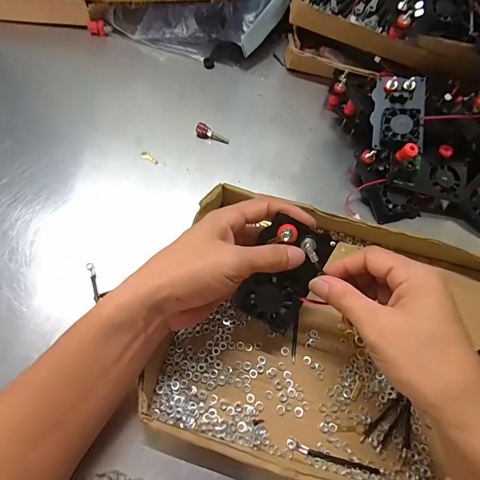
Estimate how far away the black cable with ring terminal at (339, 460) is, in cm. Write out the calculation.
Edges: (286, 443), (380, 475)
Physical size ≈ 7.8 cm
Size in the image = sqrt((380 - 286)^2 + (475 - 443)^2) = 99 px
Focal length ≈ 340 px
Depth = focal length * physical size / size in the image = 340 * 7.8 / 99 = 26.8 cm
